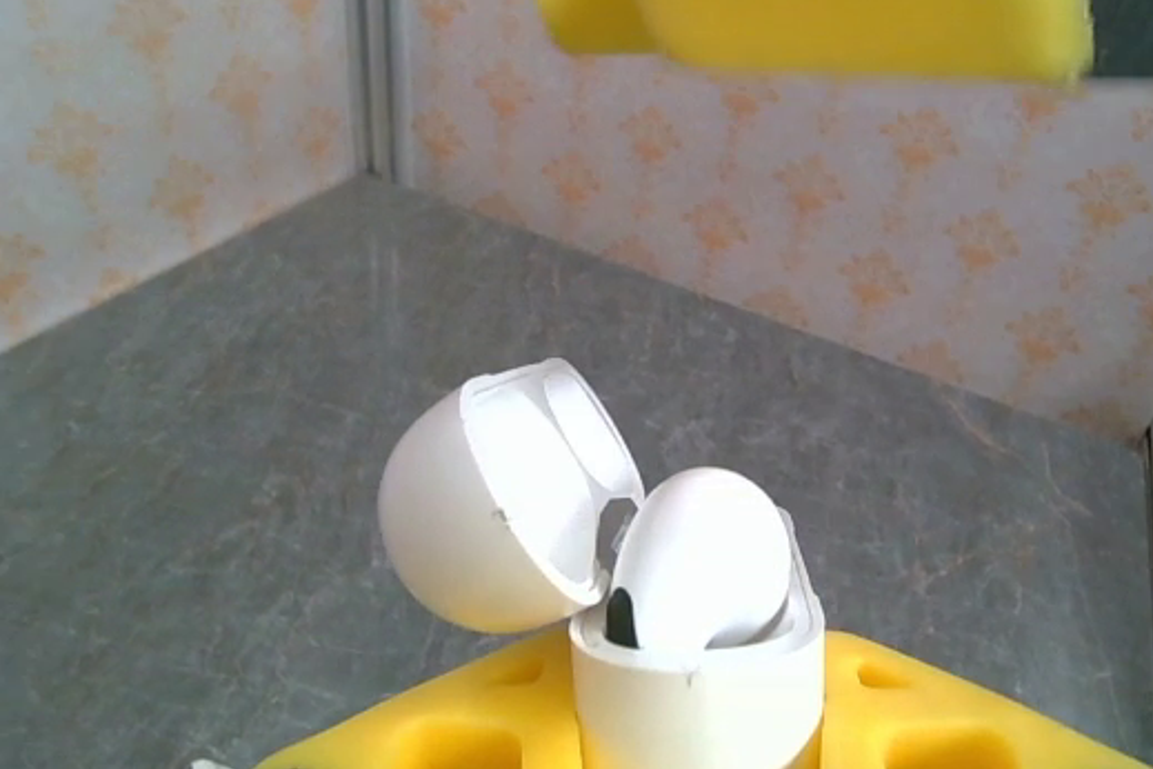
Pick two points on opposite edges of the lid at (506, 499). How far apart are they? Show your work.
True size ≈ 2.0 cm
Endpoints: (453, 393), (565, 617)
Size in pixels = sqrt((565 - 453)^2 + (617 - 393)^2) = 250 px
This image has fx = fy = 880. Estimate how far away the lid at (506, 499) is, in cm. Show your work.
Distance from the camera = focal length * true size / size in pixels = 880 * 2.0 / 250 = 7.0 cm
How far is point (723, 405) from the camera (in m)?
0.611
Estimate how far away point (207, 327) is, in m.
0.588
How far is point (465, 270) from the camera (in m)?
0.696
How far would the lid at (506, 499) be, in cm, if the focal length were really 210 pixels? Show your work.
Distance from the camera = focal length * true size / size in pixels = 210 * 2.0 / 250 = 1.7 cm
